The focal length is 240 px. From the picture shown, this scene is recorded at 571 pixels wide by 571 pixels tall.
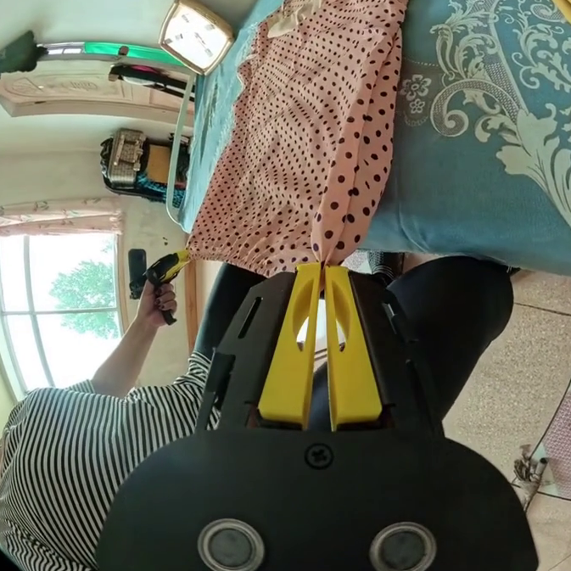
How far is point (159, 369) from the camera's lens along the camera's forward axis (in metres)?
3.323

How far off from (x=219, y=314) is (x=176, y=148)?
3.282 feet

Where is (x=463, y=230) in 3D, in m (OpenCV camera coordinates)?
(0.157, -0.048, 0.169)

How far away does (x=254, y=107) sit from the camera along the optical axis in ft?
1.585

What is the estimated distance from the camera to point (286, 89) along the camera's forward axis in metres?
0.369

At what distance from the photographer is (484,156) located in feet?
0.445

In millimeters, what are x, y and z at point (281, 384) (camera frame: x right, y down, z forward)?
(-2, 30, 69)

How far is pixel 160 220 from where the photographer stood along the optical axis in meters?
3.007

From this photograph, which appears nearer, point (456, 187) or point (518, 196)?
point (518, 196)

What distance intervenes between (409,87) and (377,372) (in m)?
0.297

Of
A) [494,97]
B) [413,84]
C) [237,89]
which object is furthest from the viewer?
[237,89]

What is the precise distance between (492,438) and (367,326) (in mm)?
924

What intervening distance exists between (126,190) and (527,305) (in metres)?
3.197

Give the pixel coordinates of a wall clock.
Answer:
(196, 35)

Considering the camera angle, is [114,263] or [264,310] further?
[114,263]

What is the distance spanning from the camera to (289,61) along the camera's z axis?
1.167 ft

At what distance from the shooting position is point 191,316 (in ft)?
11.821

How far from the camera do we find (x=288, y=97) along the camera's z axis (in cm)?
36.3
